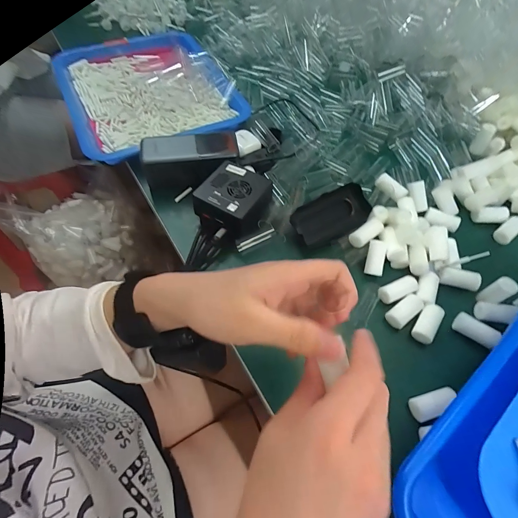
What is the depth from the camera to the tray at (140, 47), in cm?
53.5
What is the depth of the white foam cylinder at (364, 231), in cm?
38.2
